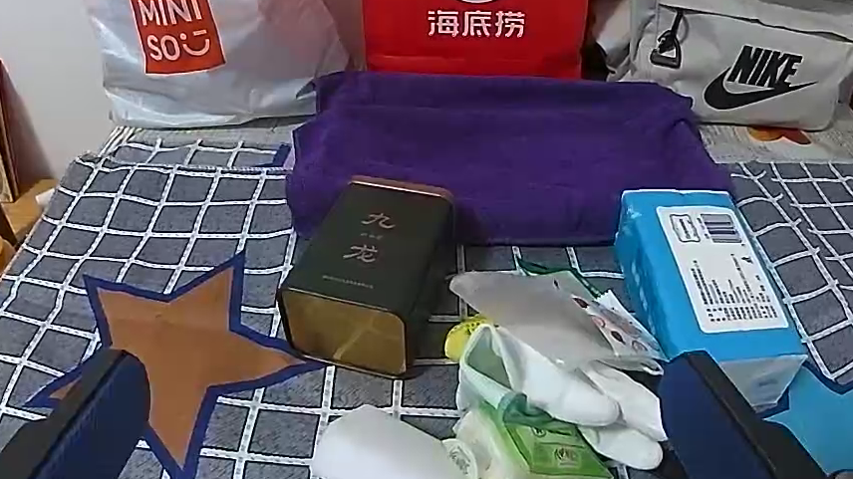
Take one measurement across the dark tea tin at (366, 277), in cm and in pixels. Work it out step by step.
Physical span ≈ 13.1 cm
Edges: (330, 363), (406, 184)
Span in pixels = √((406 − 330)² + (363 − 184)²) = 194 px
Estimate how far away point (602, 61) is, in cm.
65.8
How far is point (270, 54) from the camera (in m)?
0.548
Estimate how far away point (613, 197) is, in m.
0.448
